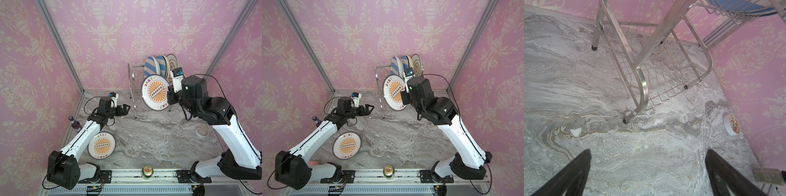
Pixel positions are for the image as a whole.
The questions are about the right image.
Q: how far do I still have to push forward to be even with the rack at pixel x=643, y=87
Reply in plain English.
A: Projected onto the approach axis, the distance from the fingertips to the rack at pixel x=643, y=87 comes to 133 mm.
